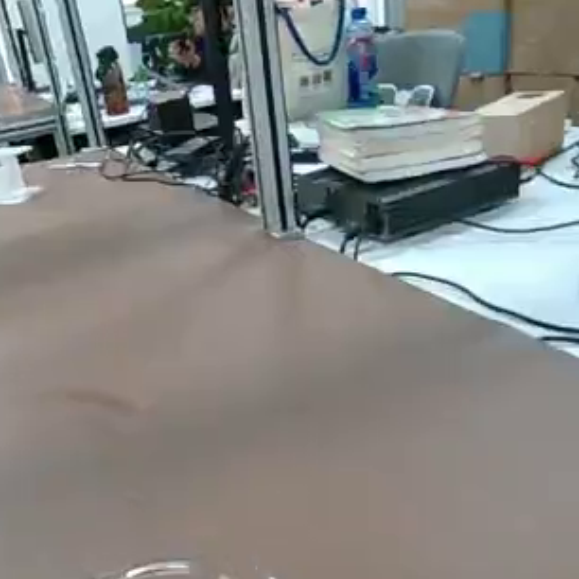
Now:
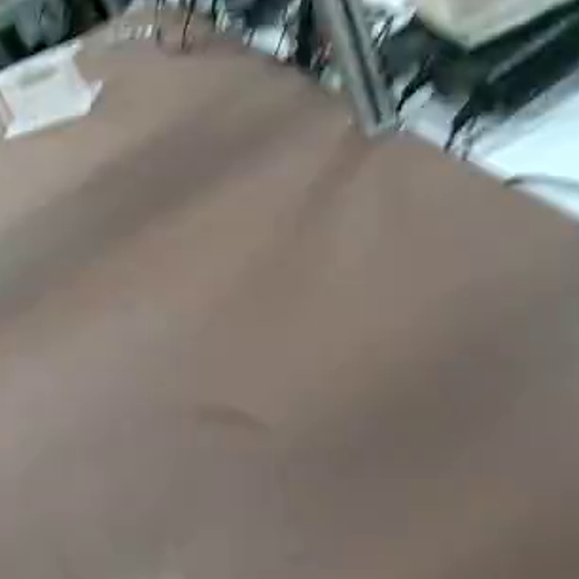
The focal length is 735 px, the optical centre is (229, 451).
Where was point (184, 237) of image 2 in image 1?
[89, 283]
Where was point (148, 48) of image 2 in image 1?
[90, 173]
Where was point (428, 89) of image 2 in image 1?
[329, 220]
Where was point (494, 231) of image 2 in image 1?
[373, 301]
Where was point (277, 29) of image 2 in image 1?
[207, 176]
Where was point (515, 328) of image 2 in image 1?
[382, 357]
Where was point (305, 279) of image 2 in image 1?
[197, 315]
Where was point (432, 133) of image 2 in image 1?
[329, 244]
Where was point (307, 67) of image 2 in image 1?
[229, 199]
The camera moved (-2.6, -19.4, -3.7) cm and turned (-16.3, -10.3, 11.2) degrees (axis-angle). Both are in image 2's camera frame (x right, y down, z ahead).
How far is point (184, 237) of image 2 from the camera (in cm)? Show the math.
Match in image 1: (89, 283)
Lens distortion: small
Without the rotation = (89, 283) rotated by (16.3, 10.3, -11.2) degrees = (161, 70)
Disparity in y = 70 - 237 = -167 px
Pixels from centre = 70 - 451 = -381 px
Depth = (focal length * move down - pixels from centre * move ahead) / disparity = (735 * (-19.4) - (-381) * (-3.7)) / (-167) = (-14259 - 1409.7) / (-167) = -15668.7 / (-167) = 93.8 cm
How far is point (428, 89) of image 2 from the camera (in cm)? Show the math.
Match in image 1: (329, 220)
Lens distortion: small
Without the rotation = (329, 220) rotated by (16.3, 10.3, -11.2) degrees = (415, -89)
Disparity in y = -89 - 89 = -178 px
Pixels from centre = -89 - 451 = -540 px
Depth = (focal length * move down - pixels from centre * move ahead) / disparity = (735 * (-19.4) - (-540) * (-3.7)) / (-178) = (-14259 - 1998) / (-178) = -16257 / (-178) = 91.3 cm
